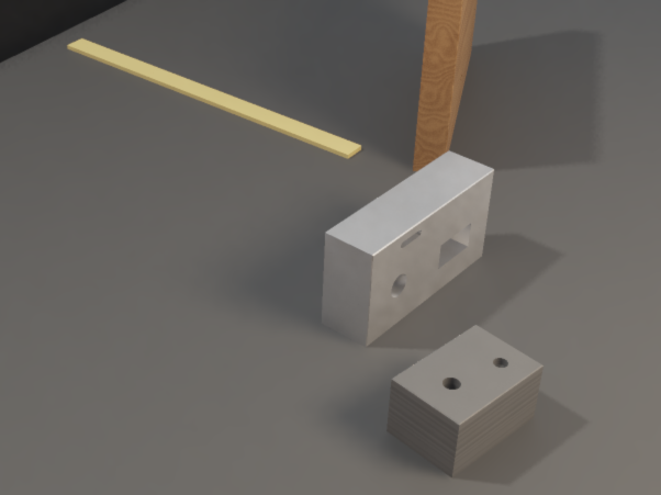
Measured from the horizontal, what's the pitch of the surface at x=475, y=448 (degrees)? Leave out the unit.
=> 90
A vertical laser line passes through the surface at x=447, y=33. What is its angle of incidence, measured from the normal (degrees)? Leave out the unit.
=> 90
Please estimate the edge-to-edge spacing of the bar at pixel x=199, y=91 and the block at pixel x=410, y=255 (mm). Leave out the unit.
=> 107
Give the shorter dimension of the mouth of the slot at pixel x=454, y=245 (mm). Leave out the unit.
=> 17
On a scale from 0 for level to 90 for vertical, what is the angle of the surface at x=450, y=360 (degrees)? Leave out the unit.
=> 0
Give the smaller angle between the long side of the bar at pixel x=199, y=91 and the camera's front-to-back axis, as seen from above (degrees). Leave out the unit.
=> 56
